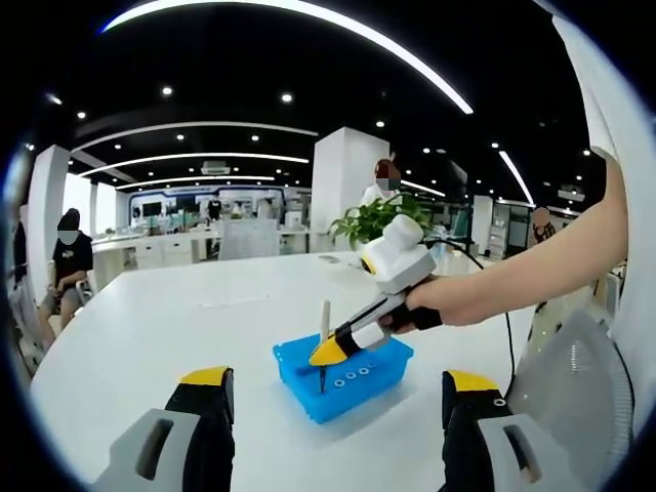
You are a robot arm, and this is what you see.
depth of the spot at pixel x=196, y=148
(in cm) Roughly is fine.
Around 346 centimeters.
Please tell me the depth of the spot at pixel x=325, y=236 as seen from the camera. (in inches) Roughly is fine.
Around 137 inches.
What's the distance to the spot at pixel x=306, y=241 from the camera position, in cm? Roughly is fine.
Around 412 centimeters.
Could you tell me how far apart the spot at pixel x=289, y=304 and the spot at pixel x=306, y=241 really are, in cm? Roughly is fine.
Around 364 centimeters.
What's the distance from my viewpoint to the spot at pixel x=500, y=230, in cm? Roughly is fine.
Around 442 centimeters.
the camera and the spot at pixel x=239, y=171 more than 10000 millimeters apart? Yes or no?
No.
